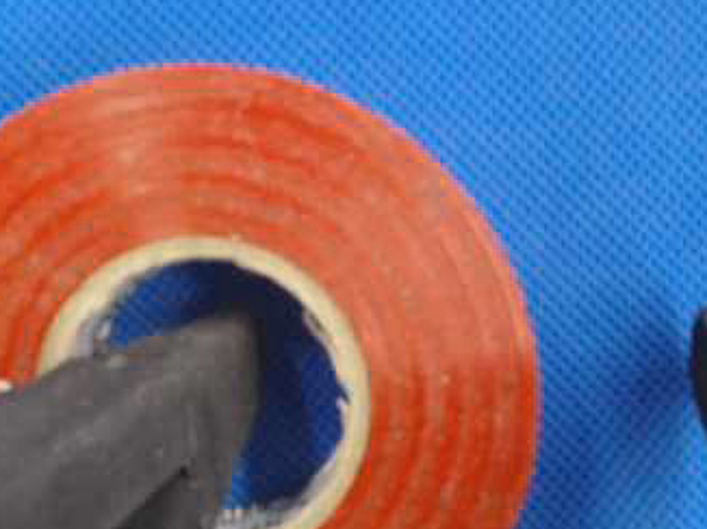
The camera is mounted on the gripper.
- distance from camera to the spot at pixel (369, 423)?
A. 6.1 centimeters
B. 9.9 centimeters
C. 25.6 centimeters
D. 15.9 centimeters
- D
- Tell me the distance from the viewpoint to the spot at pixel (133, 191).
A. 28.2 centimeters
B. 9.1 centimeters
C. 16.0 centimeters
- C
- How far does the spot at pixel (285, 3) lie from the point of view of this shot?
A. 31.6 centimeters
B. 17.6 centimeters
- B
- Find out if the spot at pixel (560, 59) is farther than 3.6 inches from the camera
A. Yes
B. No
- A
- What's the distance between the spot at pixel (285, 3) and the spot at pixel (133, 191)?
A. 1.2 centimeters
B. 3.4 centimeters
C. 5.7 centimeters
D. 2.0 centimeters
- B
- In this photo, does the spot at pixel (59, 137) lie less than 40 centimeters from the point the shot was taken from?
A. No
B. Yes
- B
